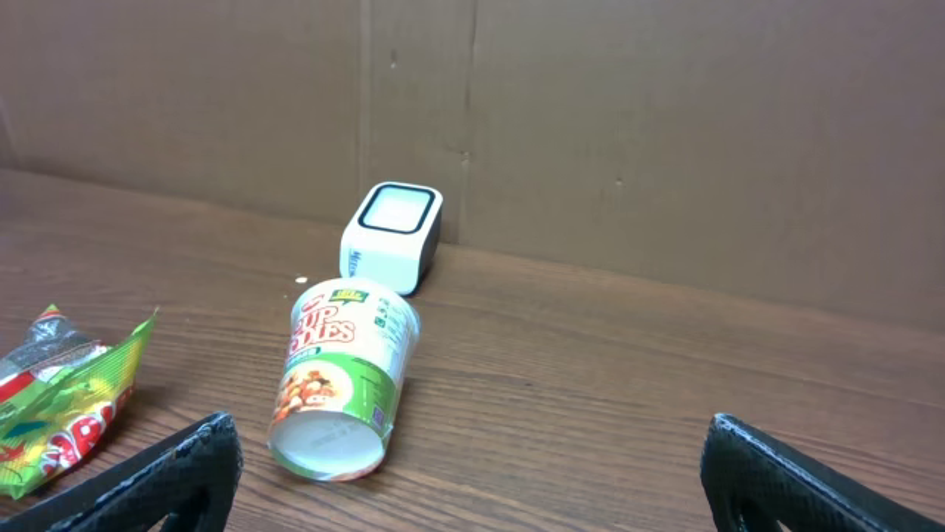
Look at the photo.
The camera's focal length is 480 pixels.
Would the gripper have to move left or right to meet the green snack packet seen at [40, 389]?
left
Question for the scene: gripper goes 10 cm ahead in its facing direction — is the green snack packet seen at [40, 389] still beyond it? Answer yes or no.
Yes.
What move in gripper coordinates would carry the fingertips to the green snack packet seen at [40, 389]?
Left by 26.7 cm, down by 12.2 cm and forward by 16.2 cm.
